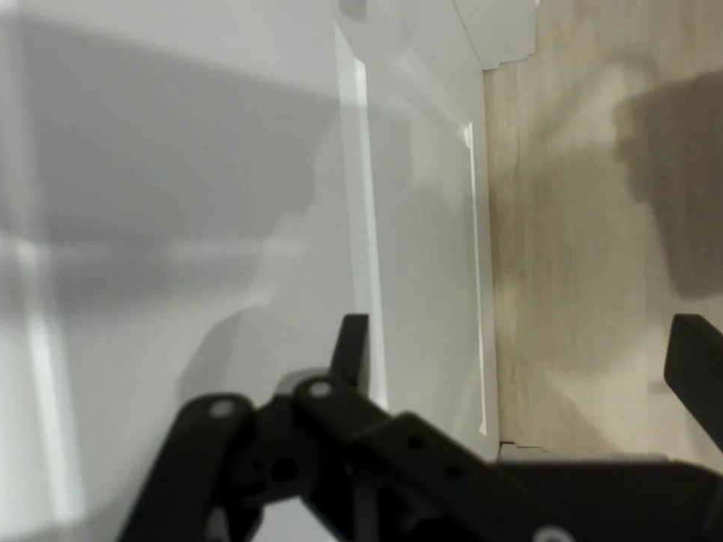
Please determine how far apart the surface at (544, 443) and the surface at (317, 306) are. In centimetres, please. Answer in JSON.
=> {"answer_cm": 96.6}
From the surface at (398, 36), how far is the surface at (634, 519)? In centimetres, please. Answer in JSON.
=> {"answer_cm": 40.7}
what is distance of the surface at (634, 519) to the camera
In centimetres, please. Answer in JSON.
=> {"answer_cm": 7.9}
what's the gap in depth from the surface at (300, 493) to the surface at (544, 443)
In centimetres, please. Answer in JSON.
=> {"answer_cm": 96.6}
